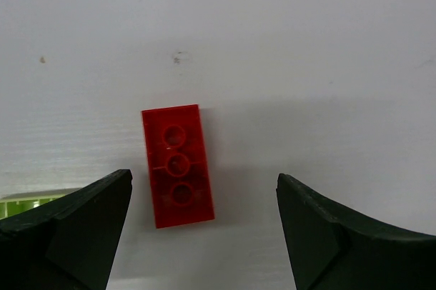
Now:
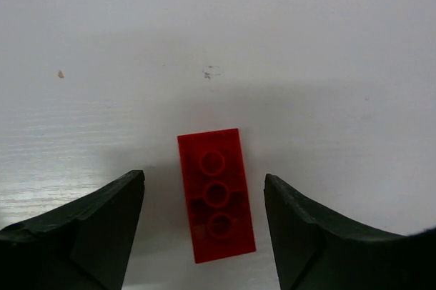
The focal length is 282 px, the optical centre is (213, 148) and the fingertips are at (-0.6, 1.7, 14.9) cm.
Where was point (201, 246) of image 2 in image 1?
[162, 213]
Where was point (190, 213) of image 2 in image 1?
[152, 181]
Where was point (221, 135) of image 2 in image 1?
[182, 110]
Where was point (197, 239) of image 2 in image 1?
[159, 206]
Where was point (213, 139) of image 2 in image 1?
[174, 114]
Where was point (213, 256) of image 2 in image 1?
[174, 222]
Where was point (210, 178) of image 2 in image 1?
[171, 150]
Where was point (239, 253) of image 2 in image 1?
[199, 221]
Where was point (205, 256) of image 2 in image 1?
[166, 222]
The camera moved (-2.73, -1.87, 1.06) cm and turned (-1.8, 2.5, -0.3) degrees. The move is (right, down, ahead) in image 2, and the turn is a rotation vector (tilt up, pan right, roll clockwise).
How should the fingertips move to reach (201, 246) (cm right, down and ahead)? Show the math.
Match in image 1: (162, 213)
Lens distortion: small
Without the rotation = (162, 213) rotated by (1.8, -2.5, 0.3) degrees = (149, 204)
Parallax in x = 149 - 201 = -52 px
Pixels from centre = 149 - 213 = -64 px
Depth = (focal length * move right - pixels from centre * move ahead) / parallax = (282 * (-2.73) - (-64) * 1.06) / (-52) = (-769.86 - (-67.84)) / (-52) = -702.02 / (-52) = 13.5 cm
Right of the camera = (x - centre x) * depth / focal length = (201 - 213) * 13.5 / 282 = -0.6 cm
Down from the camera = (y - centre y) * depth / focal length = (246 - 148) * 13.5 / 282 = 4.7 cm
From the fingertips = (right, down, depth) - fingertips = (-0.6, 4.7, 13.5) - (-0.6, 1.7, 14.9) = (0.0, 3.0, -1.4) cm
Between the fingers? maybe
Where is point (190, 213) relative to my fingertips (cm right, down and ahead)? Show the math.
Match in image 1: (152, 181)
Lens distortion: small
Without the rotation = (152, 181) rotated by (1.8, -2.5, 0.3) degrees = (139, 172)
Parallax in x = 139 - 190 = -51 px
Pixels from centre = 139 - 213 = -74 px
Depth = (focal length * move right - pixels from centre * move ahead) / parallax = (282 * (-2.73) - (-74) * 1.06) / (-51) = (-769.86 - (-78.44)) / (-51) = -691.42 / (-51) = 13.6 cm
Right of the camera = (x - centre x) * depth / focal length = (190 - 213) * 13.6 / 282 = -1.1 cm
Down from the camera = (y - centre y) * depth / focal length = (213 - 148) * 13.6 / 282 = 3.1 cm
From the fingertips = (right, down, depth) - fingertips = (-1.1, 3.1, 13.6) - (-0.6, 1.7, 14.9) = (-0.5, 1.4, -1.3) cm
Between the fingers? yes
